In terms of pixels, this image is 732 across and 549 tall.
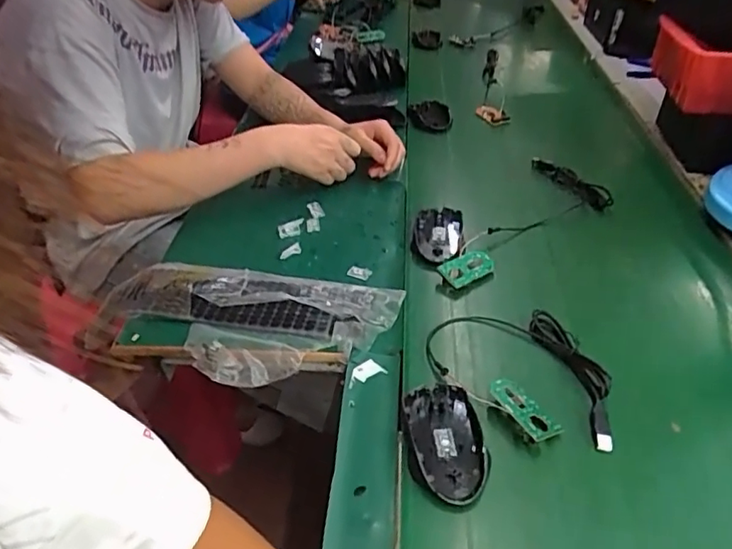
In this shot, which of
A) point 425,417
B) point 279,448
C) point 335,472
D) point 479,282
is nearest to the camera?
point 335,472

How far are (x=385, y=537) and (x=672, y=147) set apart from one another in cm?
76.8

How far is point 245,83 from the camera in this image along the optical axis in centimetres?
105.2

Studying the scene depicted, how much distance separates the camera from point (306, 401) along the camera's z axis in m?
0.659

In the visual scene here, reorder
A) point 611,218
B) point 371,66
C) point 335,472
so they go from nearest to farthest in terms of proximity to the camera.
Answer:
point 335,472 → point 611,218 → point 371,66

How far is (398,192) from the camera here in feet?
2.709

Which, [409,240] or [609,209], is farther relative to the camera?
[609,209]

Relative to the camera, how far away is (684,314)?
0.650 m

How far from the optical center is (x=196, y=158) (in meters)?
0.850

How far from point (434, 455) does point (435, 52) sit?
1.090 meters

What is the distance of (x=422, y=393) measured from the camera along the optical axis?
528mm

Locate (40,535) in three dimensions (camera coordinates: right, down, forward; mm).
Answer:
(-164, 132, 286)

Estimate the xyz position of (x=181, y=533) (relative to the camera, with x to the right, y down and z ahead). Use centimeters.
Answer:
(-10.9, 15.3, 33.4)

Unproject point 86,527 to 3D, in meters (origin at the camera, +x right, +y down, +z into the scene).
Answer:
(-0.150, 0.135, 0.303)

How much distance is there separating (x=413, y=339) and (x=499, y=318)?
3.97 inches

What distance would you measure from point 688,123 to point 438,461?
0.684 metres

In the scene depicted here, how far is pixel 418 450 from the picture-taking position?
0.482 m

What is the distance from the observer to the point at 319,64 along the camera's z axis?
1.074 meters

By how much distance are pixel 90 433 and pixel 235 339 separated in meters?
0.269

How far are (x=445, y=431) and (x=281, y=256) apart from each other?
30.4 cm

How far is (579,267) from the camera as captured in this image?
701mm

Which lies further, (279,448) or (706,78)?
(279,448)

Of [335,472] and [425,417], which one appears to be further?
[425,417]
